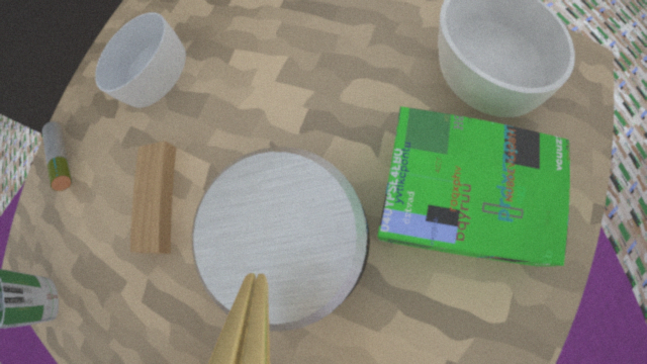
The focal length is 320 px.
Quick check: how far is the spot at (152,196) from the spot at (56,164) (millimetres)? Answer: 124
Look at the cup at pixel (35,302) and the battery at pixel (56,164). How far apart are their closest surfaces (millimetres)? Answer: 77
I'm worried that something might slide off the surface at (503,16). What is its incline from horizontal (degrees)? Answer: 82
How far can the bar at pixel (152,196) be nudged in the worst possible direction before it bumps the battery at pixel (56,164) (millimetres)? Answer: 90
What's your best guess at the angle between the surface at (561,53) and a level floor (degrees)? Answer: 87
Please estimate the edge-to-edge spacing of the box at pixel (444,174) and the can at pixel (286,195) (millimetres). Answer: 4
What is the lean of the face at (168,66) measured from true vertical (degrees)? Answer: 5
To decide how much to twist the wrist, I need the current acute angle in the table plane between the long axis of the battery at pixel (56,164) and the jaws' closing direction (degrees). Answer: 54
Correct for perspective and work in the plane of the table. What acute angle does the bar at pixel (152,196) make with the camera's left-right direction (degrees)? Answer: 87
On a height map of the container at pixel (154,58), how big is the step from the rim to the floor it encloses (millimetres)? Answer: 31
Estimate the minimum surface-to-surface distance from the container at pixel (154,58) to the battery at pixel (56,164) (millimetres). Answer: 77
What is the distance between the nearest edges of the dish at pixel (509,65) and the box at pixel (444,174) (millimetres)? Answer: 17
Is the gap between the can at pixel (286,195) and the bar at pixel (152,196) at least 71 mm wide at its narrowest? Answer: no
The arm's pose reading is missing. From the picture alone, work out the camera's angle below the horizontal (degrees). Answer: 72
